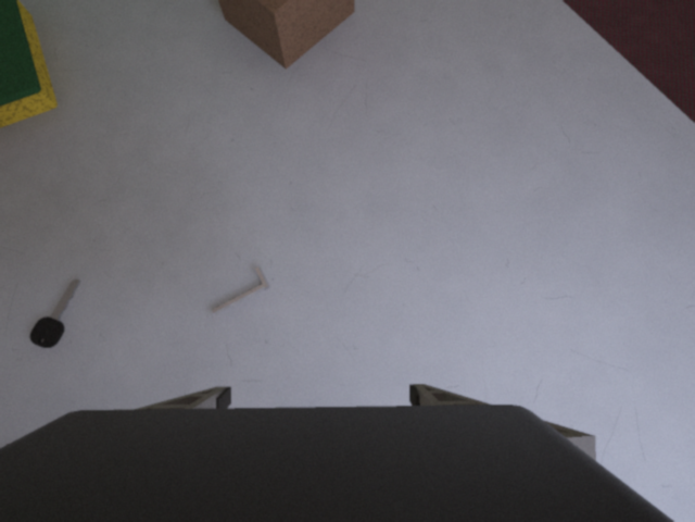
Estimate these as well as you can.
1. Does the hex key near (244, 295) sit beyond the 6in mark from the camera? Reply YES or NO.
YES
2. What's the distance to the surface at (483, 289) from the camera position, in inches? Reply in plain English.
Along the camera's viewing axis, the surface at (483, 289) is 11.9in out.
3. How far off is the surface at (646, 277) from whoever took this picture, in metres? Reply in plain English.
The distance from the camera to the surface at (646, 277) is 0.305m.
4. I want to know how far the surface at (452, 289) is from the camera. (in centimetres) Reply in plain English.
The surface at (452, 289) sits 30.4cm from the camera.
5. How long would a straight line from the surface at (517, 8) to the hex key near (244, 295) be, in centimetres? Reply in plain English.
A straight line from the surface at (517, 8) to the hex key near (244, 295) would be 35.6cm long.
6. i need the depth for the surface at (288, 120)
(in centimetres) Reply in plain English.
The distance from the camera to the surface at (288, 120) is 34.8cm.
